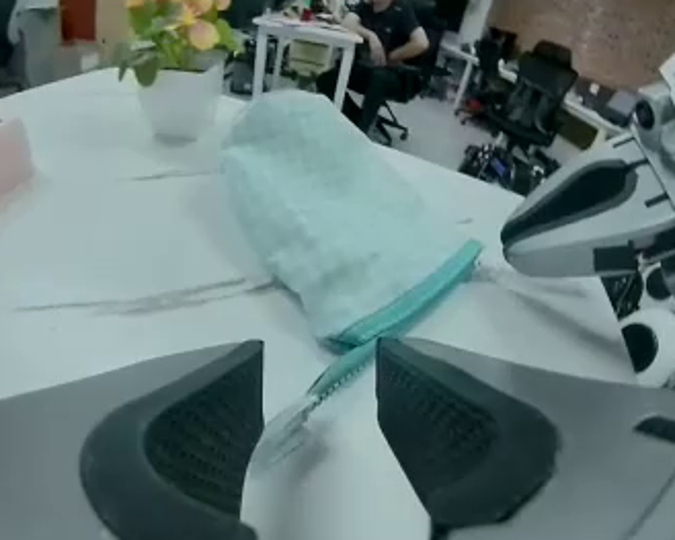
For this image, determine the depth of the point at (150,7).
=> 16.5 cm
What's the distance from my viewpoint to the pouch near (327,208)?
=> 18.2 cm
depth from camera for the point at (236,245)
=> 18.8 cm
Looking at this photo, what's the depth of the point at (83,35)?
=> 166.8 cm
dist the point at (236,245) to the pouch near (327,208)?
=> 6.1 cm
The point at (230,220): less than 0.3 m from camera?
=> yep
